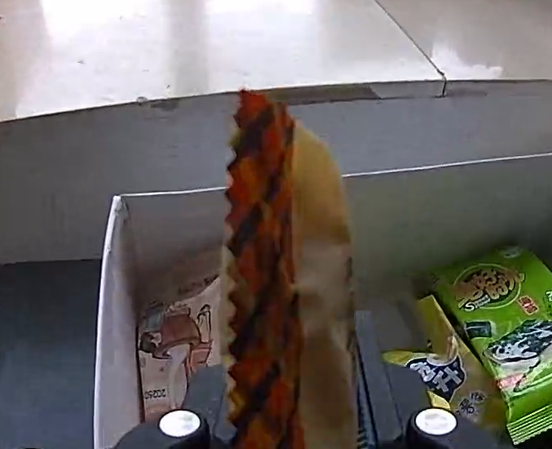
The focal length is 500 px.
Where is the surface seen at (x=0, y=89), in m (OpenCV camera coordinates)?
(-0.202, -0.094, 0.315)

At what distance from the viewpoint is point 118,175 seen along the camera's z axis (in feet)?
1.08

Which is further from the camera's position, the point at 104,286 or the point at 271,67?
the point at 271,67

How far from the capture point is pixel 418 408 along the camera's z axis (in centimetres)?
8.2

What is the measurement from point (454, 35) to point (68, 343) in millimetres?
385

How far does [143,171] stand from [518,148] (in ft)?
0.95

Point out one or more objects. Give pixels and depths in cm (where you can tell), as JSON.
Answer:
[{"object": "dark blue tabletop", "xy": [23, 367], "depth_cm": 30.7}, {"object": "pale stone windowsill", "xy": [235, 15], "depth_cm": 39.5}, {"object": "orange-edged snack packet", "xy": [284, 302]}]

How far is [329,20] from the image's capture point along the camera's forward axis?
0.39m

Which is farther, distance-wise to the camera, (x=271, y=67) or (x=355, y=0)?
(x=355, y=0)

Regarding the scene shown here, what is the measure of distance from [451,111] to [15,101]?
1.007 ft

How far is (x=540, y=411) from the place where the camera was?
0.677 feet

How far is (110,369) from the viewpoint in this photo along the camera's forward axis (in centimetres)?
19.4

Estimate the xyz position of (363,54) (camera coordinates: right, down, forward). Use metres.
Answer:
(0.063, -0.124, 0.347)

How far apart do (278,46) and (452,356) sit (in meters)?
0.25

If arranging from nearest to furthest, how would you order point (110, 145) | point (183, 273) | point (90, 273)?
1. point (183, 273)
2. point (110, 145)
3. point (90, 273)

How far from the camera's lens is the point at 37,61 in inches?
13.50

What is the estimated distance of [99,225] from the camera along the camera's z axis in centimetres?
35.7

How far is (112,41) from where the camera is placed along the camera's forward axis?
36.2cm
